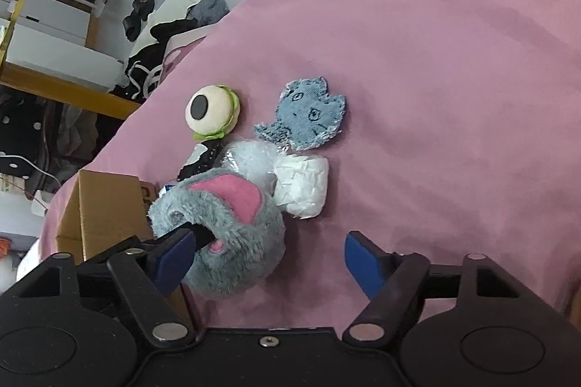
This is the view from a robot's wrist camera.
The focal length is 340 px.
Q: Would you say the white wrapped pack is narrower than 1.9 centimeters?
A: no
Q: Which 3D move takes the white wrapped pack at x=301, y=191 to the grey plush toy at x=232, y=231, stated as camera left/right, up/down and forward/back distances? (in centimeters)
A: left: 4 centimeters, down: 2 centimeters, back: 3 centimeters
